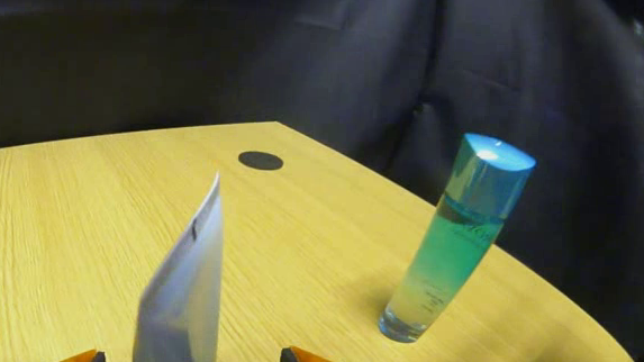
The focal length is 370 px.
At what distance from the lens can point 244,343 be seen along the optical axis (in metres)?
0.173

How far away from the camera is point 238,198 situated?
1.058 feet

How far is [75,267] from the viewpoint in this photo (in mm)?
183

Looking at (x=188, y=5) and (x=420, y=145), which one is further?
(x=420, y=145)

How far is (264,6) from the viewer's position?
1.534 ft

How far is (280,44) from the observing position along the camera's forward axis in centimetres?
51.9

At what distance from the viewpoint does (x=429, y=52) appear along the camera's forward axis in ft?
2.113

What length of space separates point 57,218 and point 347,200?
27.8 centimetres

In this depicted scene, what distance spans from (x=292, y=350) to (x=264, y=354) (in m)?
0.045

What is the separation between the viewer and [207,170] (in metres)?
0.362

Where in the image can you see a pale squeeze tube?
(181, 329)

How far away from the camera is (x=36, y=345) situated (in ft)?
0.395

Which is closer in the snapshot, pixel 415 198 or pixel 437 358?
pixel 437 358

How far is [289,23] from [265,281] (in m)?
0.452

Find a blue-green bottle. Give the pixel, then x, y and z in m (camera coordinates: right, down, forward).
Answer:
(454,238), at (0.070, 0.031, 0.175)

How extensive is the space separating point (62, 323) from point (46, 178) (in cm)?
20.4

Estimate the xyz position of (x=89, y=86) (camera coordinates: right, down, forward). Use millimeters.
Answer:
(-266, -139, 352)

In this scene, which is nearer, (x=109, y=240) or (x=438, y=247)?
(x=438, y=247)

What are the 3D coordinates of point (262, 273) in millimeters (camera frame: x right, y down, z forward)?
(-38, 71, 234)
